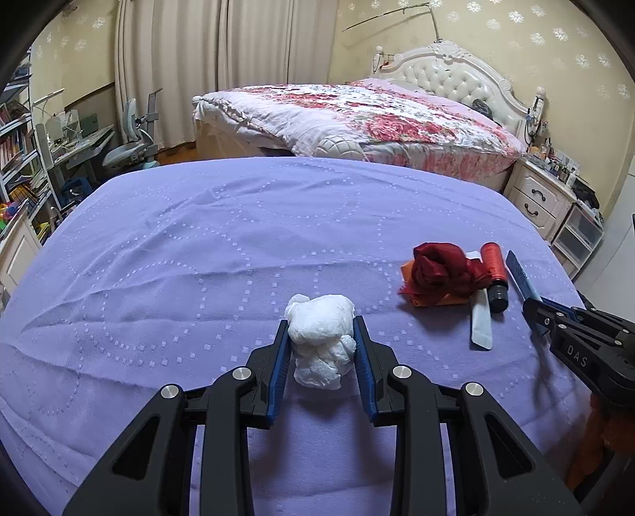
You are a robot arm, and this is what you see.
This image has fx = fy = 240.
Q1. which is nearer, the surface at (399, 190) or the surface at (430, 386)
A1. the surface at (430, 386)

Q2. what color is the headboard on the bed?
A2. white

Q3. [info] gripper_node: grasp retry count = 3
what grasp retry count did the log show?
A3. 3

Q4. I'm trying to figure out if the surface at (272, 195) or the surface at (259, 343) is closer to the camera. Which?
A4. the surface at (259, 343)

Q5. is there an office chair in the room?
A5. yes, there is

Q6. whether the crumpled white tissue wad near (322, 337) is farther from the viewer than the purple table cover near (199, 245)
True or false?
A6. false

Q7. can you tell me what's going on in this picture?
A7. a black gripper is holding a crumpled white wad over a purple-covered surface with a few small items on it, in a bedroom with a bed, a desk and shelves behind.

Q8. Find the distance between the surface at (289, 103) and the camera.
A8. 27.0 inches

